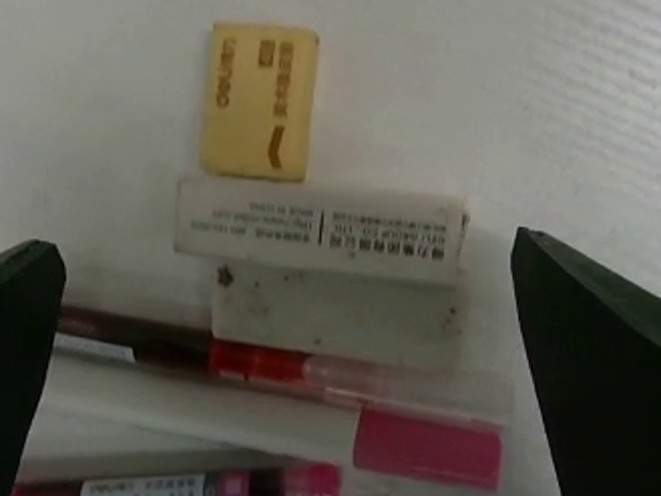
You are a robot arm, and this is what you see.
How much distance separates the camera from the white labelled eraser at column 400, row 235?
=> 145 mm.
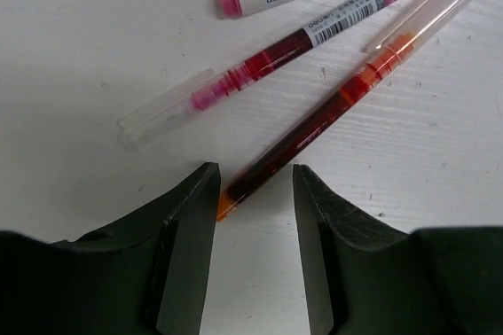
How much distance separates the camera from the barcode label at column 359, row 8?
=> 140 mm.
